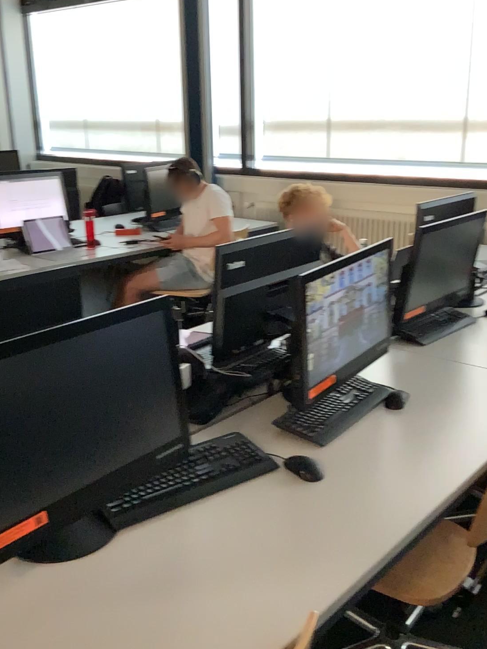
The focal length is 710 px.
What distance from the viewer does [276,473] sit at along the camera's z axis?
5.77ft

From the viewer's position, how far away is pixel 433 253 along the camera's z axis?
2701 mm

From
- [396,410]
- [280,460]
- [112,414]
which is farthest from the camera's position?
[396,410]

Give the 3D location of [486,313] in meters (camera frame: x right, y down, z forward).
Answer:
(1.06, -0.05, 3.08)

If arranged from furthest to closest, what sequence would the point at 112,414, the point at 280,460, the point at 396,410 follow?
the point at 396,410 > the point at 280,460 > the point at 112,414

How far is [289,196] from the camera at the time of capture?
2776 mm

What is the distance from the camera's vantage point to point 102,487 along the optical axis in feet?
5.06

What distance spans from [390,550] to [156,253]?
3.61 meters

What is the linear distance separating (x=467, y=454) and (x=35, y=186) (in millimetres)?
3840

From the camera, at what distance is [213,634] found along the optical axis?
121 centimetres

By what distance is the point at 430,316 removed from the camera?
289 cm

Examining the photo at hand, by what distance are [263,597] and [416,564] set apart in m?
0.77

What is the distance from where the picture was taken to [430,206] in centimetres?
287

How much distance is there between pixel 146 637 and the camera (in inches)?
47.5

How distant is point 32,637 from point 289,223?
1.77 meters

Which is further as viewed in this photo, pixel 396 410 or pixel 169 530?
pixel 396 410

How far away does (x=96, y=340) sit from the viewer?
1.46 m

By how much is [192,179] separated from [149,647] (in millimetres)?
3829

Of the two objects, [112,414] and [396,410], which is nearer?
[112,414]

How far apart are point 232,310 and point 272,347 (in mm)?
305

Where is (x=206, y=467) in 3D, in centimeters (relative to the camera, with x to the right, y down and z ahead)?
(-9, 35, 175)

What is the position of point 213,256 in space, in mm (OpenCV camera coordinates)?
(-97, -217, 2285)
